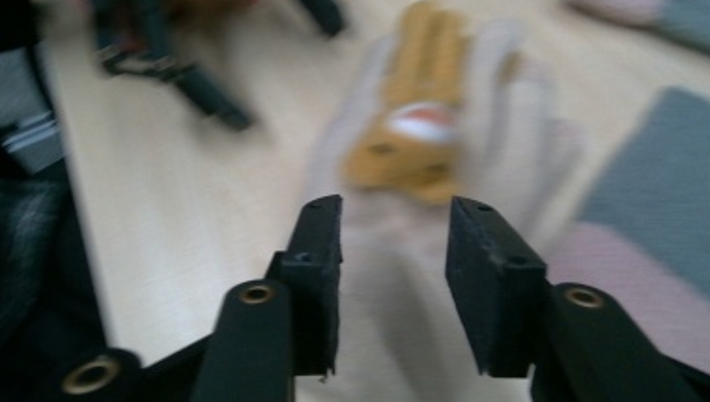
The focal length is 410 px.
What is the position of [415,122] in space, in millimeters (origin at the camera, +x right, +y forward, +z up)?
(21, 139, 27)

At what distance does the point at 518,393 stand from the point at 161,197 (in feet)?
0.606

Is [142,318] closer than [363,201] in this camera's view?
No

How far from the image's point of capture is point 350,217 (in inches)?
6.16

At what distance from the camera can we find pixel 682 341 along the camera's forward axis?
13.8 centimetres

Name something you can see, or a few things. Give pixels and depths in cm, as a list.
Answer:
- orange glove [417, 122]: 13.9 cm

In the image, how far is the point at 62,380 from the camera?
55mm

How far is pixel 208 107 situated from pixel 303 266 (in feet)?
0.488

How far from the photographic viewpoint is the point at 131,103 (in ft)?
0.783

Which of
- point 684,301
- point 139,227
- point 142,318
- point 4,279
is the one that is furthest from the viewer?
point 4,279

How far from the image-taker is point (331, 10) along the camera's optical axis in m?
0.225

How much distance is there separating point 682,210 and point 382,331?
131 millimetres

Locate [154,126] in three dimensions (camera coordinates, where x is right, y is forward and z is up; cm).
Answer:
(-11.4, 22.9, 4.2)

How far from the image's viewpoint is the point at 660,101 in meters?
0.194

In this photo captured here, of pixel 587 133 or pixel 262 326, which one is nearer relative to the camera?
pixel 262 326

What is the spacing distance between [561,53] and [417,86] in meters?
0.100

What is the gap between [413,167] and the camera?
0.141 m

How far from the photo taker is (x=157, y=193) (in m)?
0.209
